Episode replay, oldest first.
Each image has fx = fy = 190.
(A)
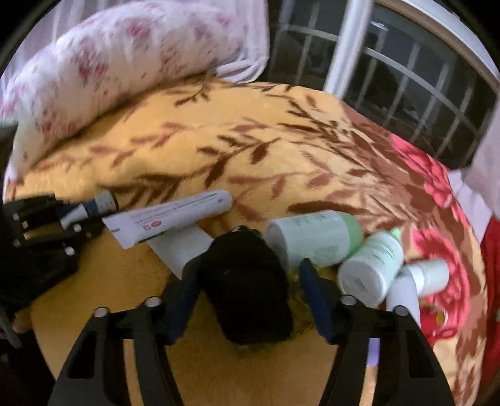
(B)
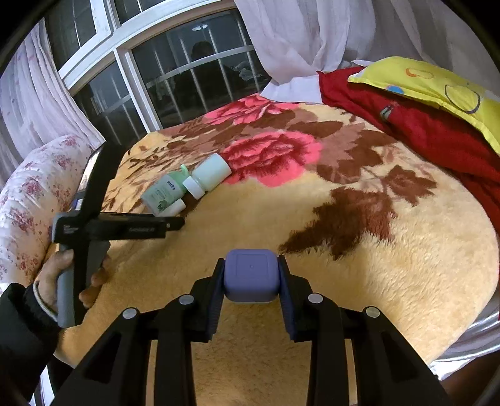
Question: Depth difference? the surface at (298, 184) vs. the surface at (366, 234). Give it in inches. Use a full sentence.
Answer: The depth of the surface at (298, 184) exceeds that of the surface at (366, 234) by 4.4 inches.

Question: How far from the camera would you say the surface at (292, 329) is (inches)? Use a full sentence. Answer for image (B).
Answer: The distance between the lens and the surface at (292, 329) is 2.6 inches.

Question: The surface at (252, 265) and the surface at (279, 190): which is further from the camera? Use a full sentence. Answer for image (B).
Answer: Ranking the surface at (252, 265) and the surface at (279, 190) by depth, the farther comes out as the surface at (279, 190).

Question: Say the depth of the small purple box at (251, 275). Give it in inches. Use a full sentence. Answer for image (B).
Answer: The camera sees the small purple box at (251, 275) at a depth of 3.9 inches.

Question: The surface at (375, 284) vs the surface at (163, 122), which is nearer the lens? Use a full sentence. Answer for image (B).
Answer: Looking at the surface at (375, 284) and the surface at (163, 122), the camera sits closer to the surface at (375, 284).

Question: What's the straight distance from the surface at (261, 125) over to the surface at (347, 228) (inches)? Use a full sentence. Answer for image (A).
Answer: In the real scene, the surface at (261, 125) and the surface at (347, 228) are separated by 8.9 inches, point to point.

